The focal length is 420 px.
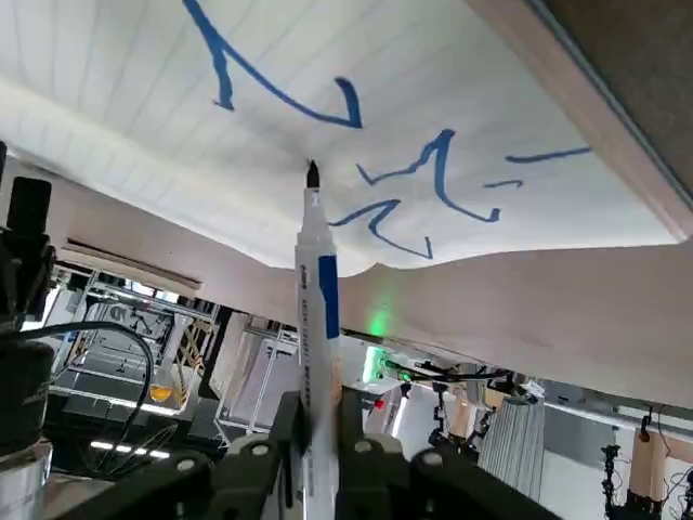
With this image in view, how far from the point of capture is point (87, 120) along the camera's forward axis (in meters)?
0.156

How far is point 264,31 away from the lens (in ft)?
0.290

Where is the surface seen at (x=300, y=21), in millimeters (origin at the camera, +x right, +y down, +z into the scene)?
(-9, -48, 83)

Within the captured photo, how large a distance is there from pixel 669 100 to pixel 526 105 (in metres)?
0.027

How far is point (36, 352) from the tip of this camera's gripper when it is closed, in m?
0.203

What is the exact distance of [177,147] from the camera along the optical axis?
159 millimetres

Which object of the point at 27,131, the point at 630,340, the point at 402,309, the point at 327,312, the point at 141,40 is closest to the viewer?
the point at 141,40

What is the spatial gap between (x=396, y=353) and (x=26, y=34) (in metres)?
0.832

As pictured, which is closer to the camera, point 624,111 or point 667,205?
point 624,111

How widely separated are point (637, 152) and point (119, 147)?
181 millimetres

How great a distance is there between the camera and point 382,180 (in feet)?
0.463

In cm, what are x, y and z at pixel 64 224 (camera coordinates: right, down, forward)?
(-37.0, -4.8, 54.3)

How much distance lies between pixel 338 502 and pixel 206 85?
0.107 metres

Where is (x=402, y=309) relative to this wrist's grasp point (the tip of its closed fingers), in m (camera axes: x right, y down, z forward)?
(0.067, -0.004, 0.295)

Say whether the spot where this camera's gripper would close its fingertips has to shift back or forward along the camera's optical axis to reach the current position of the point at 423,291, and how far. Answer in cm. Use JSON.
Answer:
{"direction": "forward", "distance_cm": 17.8}

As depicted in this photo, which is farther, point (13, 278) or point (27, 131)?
point (13, 278)

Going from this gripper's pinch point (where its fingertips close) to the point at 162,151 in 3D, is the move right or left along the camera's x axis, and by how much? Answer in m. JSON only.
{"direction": "left", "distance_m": 0.064}

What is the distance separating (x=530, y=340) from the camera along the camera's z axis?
0.406m

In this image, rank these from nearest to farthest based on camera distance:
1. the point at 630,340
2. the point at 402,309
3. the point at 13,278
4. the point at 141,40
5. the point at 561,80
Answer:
the point at 561,80, the point at 141,40, the point at 13,278, the point at 630,340, the point at 402,309

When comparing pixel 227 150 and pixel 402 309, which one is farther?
pixel 402 309

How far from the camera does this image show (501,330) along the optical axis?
1.313 ft

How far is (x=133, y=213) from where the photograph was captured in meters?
0.365

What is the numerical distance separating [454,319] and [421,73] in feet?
1.146

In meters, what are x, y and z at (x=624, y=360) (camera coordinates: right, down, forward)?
(0.243, 0.086, 0.365)

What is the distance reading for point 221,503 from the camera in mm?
81

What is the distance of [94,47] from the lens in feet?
0.360

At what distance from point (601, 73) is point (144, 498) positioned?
0.130 m
